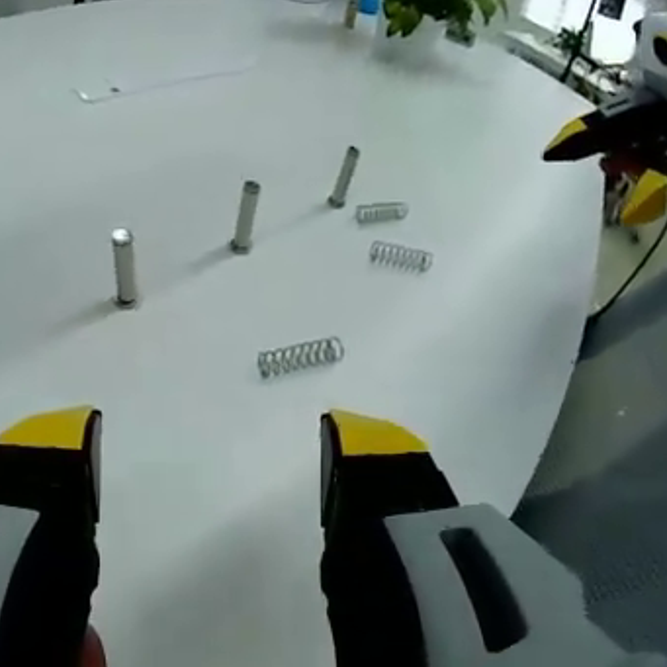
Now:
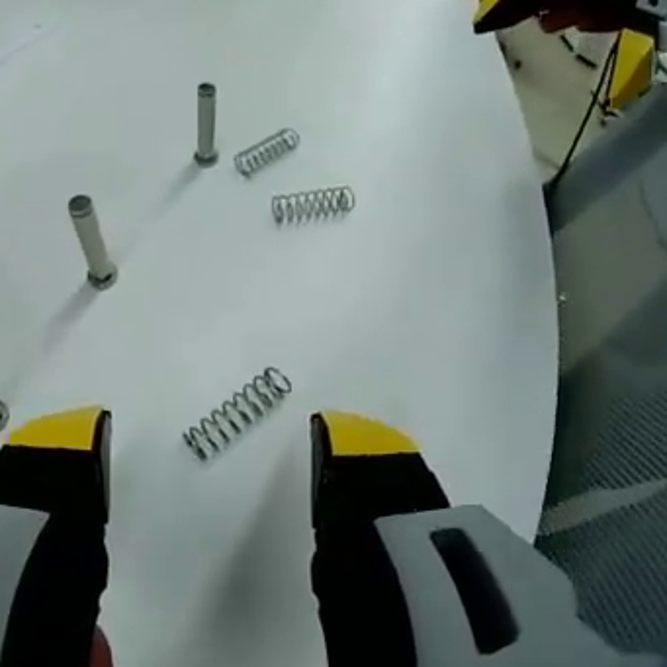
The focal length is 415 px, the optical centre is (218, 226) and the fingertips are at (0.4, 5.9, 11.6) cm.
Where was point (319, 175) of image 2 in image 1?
[412, 241]
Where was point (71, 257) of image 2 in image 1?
[220, 227]
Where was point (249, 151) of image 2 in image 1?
[368, 207]
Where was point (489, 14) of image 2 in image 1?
[557, 147]
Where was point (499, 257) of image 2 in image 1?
[526, 349]
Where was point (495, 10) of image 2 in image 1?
[562, 145]
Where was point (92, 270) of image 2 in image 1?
[235, 239]
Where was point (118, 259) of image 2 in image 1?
[255, 240]
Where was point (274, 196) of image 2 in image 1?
[375, 241]
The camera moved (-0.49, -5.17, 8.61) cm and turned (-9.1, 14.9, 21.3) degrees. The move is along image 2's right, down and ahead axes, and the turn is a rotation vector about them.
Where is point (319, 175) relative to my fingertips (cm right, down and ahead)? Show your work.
Match in image 1: (412, 241)
Lens distortion: large, but it has little effect on this depth
Corrected for the turn = (412, 241) rotated by (9.1, -14.9, -21.3) degrees = (278, 129)
Disparity in y = 129 - 175 = -46 px
Pixels from centre = 129 - 226 = -97 px
Depth = (focal length × move down - pixels from centre × move ahead) / disparity = (415 × (-5.17) - (-97) × 8.61) / (-46) = (-2145.55 - (-835.17)) / (-46) = -1310.38 / (-46) = 28.5 cm
Right of the camera ≈ 7.1 cm
Down from the camera ≈ -3.7 cm
Offset = (right, down, depth) - fingertips = (7.1, -3.7, 28.5) - (0.4, 5.9, 11.6) = (6.7, -9.6, 16.9) cm
Between the fingers? no
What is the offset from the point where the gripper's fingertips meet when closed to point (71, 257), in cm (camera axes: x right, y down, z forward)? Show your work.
Match in image 1: (220, 227)
Lens distortion: small
Corrected for the turn = (220, 227) rotated by (9.1, -14.9, -21.3) degrees = (99, 180)
Disparity in y = 180 - 257 = -77 px
Pixels from centre = 180 - 226 = -46 px
Depth = (focal length × move down - pixels from centre × move ahead) / disparity = (415 × (-5.17) - (-46) × 8.61) / (-77) = (-2145.55 - (-396.06)) / (-77) = -1749.49 / (-77) = 22.7 cm
Right of the camera ≈ -8.4 cm
Down from the camera ≈ 1.8 cm
Offset = (right, down, depth) - fingertips = (-8.4, 1.8, 22.7) - (0.4, 5.9, 11.6) = (-8.8, -4.1, 11.1) cm
Between the fingers? no
